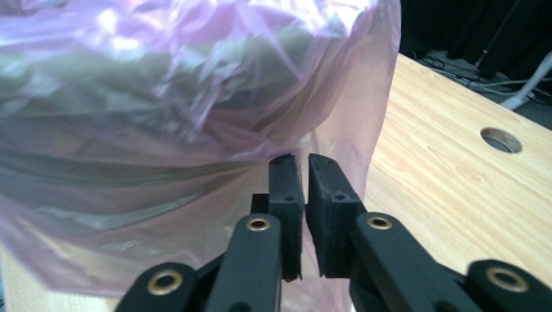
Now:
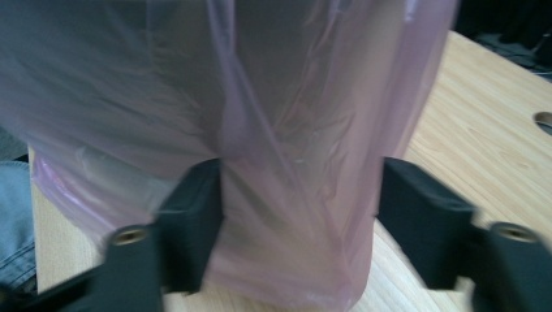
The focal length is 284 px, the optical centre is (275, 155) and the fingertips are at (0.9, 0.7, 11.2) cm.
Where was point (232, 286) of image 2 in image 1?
out of view
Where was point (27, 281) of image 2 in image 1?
out of view
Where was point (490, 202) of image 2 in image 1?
[452, 215]
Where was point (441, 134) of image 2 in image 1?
[405, 154]
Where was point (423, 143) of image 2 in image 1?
[389, 164]
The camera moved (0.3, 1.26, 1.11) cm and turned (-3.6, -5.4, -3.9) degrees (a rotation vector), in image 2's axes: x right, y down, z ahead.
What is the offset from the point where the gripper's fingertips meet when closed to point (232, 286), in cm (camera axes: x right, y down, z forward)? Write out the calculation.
Match in image 1: out of view, so can't triangulate
Depth by eye ≈ 19.1 cm
Right of the camera = (x - centre x) × depth / focal length = (232 - 275) × 19.1 / 284 = -2.9 cm
Down from the camera = (y - centre y) × depth / focal length = (286 - 155) × 19.1 / 284 = 8.8 cm
From the fingertips = (right, down, depth) - fingertips = (-2.9, 8.8, 19.1) - (0.9, 0.7, 11.2) = (-3.8, 8.1, 7.9) cm
Between the fingers? no
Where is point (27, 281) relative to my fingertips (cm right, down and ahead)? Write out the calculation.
Match in image 1: out of view, so can't triangulate
Depth by eye ≈ 23.3 cm
Right of the camera ≈ -20.5 cm
Down from the camera ≈ 10.4 cm
From the fingertips = (right, down, depth) - fingertips = (-20.5, 10.4, 23.3) - (0.9, 0.7, 11.2) = (-21.4, 9.7, 12.1) cm
Between the fingers? no
